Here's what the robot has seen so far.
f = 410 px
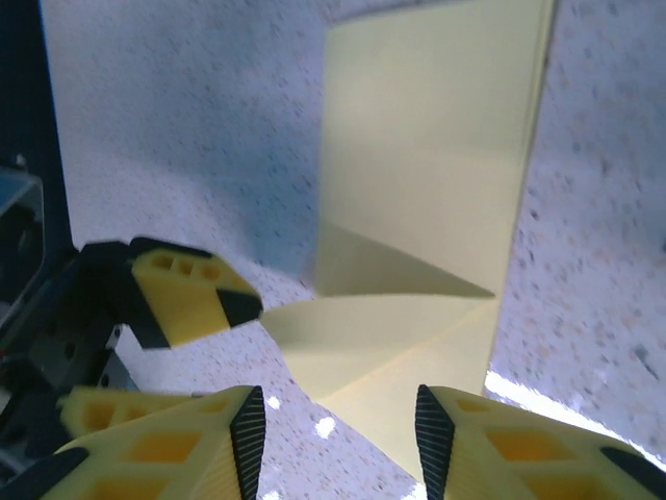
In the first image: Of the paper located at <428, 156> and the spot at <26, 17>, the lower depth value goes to the paper located at <428, 156>.
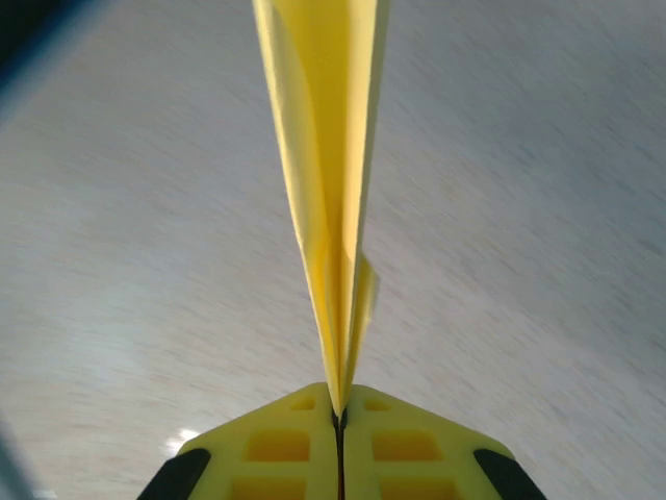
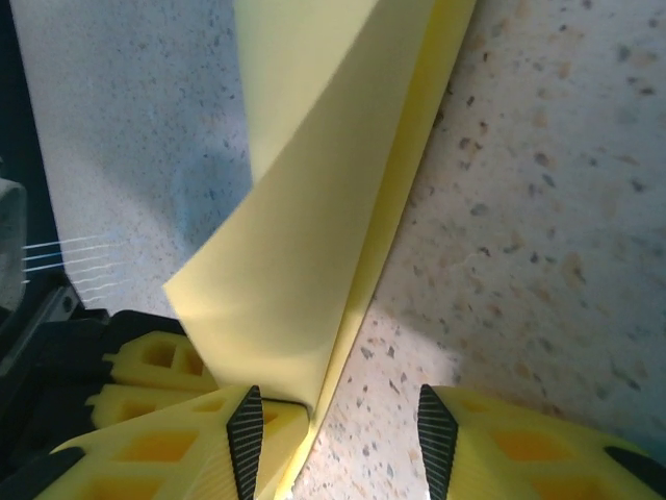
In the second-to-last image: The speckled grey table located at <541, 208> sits thirty centimetres from the camera.
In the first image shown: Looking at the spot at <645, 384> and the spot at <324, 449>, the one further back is the spot at <324, 449>.
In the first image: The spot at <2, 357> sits fourteen centimetres from the camera.
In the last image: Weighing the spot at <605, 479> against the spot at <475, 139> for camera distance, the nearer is the spot at <605, 479>.
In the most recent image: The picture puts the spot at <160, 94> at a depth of nineteen centimetres.
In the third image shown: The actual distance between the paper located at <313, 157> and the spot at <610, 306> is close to six centimetres.
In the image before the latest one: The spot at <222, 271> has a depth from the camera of thirty-five centimetres.
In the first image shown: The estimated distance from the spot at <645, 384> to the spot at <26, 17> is eighty centimetres.
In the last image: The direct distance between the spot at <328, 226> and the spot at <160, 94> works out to fifteen centimetres.
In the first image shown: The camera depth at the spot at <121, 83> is thirty-seven centimetres.
